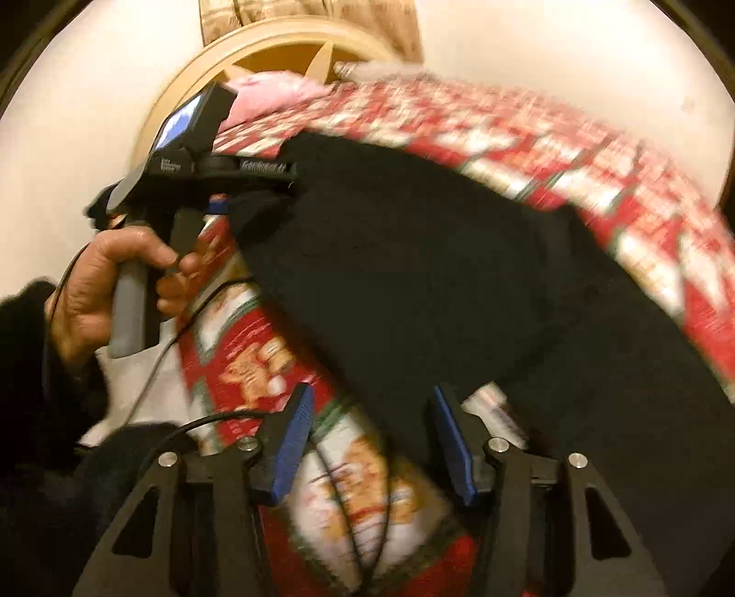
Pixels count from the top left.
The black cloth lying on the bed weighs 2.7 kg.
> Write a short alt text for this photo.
A hand holds a grey and black handheld device beside a bed with a red and white patterned cover and a black cloth on it.
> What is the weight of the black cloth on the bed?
The black cloth weighs 2.7 kg.
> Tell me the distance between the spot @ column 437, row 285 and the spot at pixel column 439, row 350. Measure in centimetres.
4.2 cm
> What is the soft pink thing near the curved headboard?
Probably a pillow
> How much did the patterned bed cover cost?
Can't tell from the photo
